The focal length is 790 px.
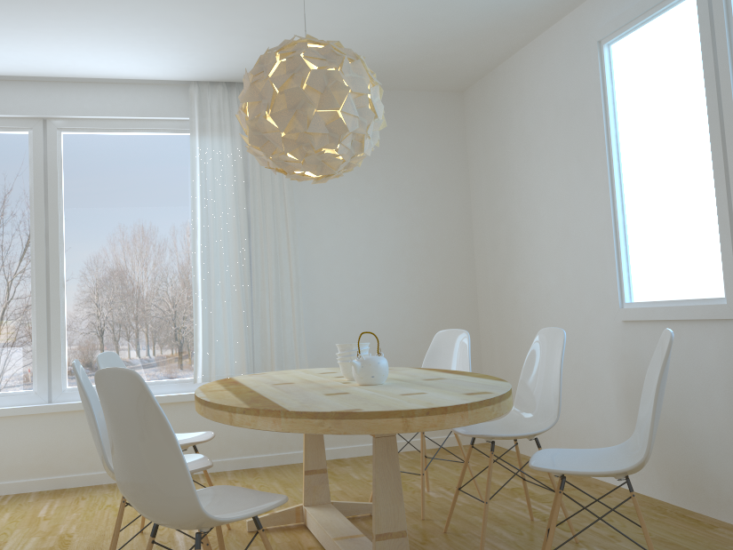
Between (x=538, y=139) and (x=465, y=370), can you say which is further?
(x=538, y=139)

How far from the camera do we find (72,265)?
17.6 ft

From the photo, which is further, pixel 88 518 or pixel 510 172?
pixel 510 172

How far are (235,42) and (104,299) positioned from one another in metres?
1.98

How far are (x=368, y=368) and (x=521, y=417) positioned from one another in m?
0.96

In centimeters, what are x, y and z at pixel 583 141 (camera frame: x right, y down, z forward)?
(125, -77, 449)

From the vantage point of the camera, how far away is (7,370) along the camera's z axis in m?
5.20

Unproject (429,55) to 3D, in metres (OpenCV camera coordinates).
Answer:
(0.42, -1.46, 5.19)

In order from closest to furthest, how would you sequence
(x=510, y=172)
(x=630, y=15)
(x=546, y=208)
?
(x=630, y=15)
(x=546, y=208)
(x=510, y=172)

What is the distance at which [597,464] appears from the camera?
8.97ft

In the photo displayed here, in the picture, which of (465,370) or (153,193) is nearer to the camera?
(465,370)

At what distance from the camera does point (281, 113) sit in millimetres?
3130

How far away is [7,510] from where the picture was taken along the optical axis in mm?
4619

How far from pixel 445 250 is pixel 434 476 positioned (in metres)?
1.83

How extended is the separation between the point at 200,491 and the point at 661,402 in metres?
1.50

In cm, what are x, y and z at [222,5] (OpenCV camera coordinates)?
(-77, -145, 418)

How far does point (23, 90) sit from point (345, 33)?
2.25 m

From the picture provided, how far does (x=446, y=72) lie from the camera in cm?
558

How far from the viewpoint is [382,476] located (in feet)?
8.89

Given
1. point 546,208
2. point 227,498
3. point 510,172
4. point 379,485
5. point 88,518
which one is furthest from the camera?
point 510,172

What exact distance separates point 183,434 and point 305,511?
71cm

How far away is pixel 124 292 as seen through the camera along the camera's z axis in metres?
5.43

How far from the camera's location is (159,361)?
215 inches
